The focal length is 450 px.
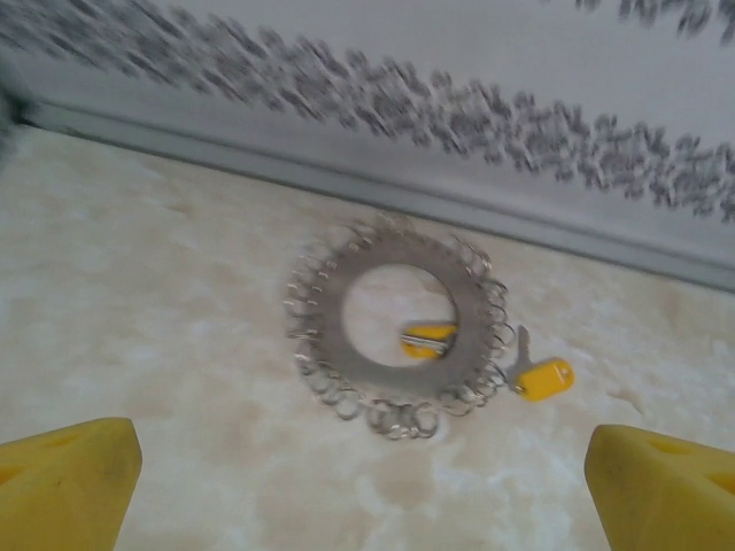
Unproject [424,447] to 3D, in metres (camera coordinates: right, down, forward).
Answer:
(0.043, 0.112, 0.300)

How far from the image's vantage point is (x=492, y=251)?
373 mm

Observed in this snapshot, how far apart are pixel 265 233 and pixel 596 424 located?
283 mm

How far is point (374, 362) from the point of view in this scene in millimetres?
321

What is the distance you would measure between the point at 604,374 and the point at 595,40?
231mm

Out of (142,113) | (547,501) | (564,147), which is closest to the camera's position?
(547,501)

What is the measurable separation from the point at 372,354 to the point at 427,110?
184mm

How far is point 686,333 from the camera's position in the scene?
36.3cm

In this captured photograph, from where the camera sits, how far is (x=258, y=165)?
386 mm

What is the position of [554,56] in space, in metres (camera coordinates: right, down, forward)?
(0.121, -0.139, 0.279)

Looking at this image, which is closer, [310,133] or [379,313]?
[379,313]

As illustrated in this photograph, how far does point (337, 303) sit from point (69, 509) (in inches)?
10.42

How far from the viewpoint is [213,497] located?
0.894ft

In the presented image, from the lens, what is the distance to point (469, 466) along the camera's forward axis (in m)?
0.30

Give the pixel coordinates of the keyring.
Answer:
(395, 327)

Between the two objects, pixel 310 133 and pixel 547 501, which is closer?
pixel 547 501

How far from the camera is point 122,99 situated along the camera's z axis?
38.3 cm

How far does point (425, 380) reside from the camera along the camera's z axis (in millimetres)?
320
